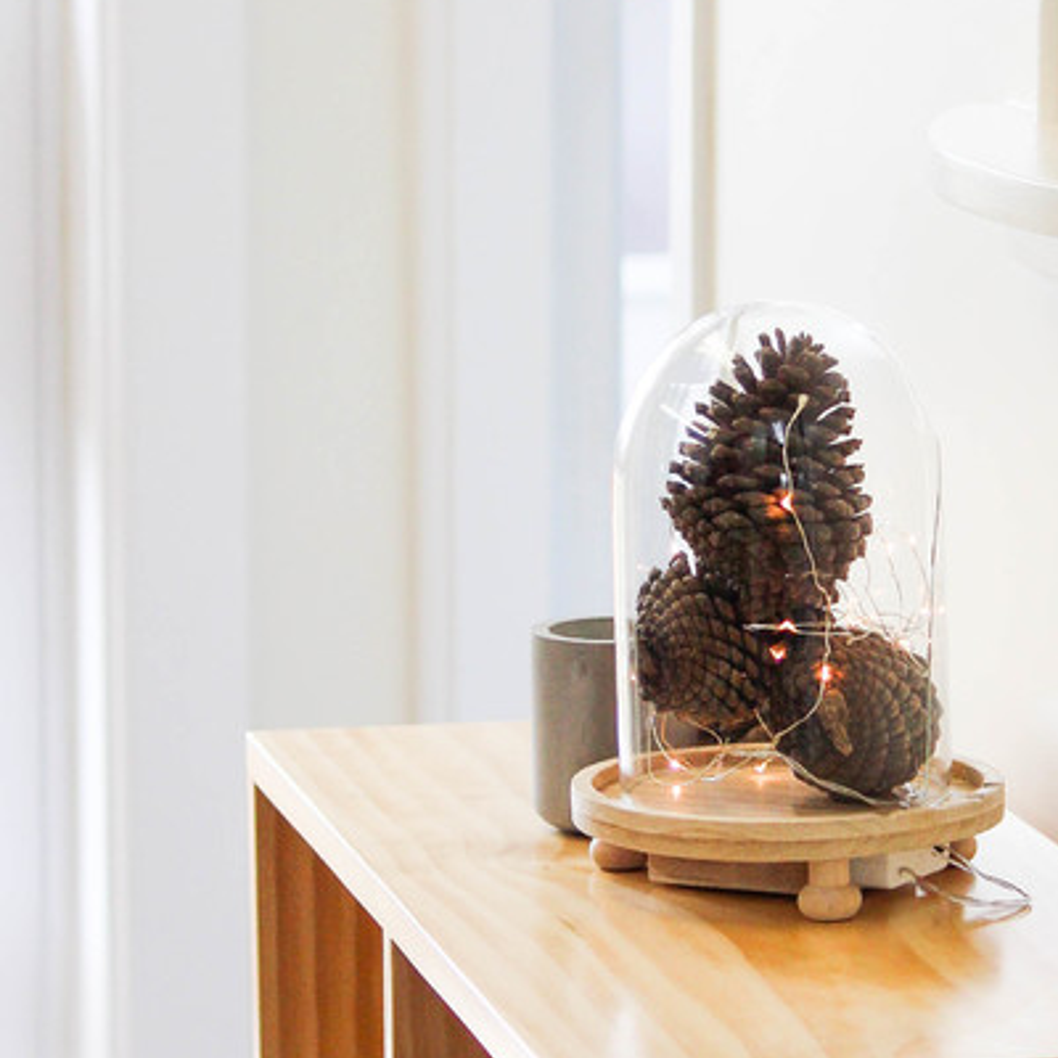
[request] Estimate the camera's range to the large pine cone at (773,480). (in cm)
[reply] About 229.4 centimeters
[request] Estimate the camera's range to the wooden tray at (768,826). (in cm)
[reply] About 223.0 centimeters
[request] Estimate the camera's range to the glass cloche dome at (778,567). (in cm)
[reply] About 228.8 centimeters
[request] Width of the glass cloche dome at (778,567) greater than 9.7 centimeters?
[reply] Yes
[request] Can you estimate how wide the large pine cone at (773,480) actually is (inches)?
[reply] About 3.7 inches
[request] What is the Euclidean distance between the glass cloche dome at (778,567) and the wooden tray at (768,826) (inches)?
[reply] About 5.4 inches
